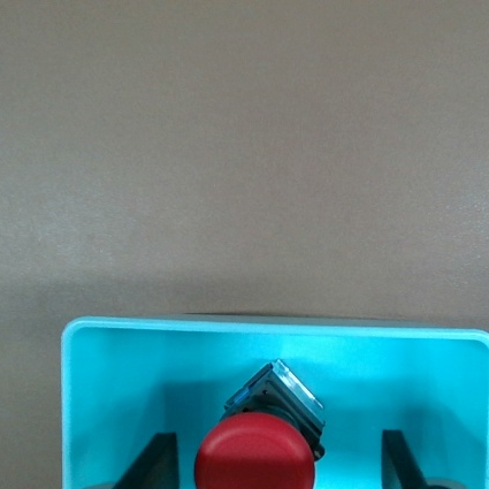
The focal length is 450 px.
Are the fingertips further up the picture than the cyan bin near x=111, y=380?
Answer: No.
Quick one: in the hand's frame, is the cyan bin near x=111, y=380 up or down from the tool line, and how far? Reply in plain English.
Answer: The TCP, moving up or down in gripper coordinates to center on the cyan bin near x=111, y=380, needs to go 24 mm up.
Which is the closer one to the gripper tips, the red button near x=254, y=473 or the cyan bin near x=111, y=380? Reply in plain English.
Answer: For the red button near x=254, y=473 versus the cyan bin near x=111, y=380, the item nearer the tool tip is the red button.
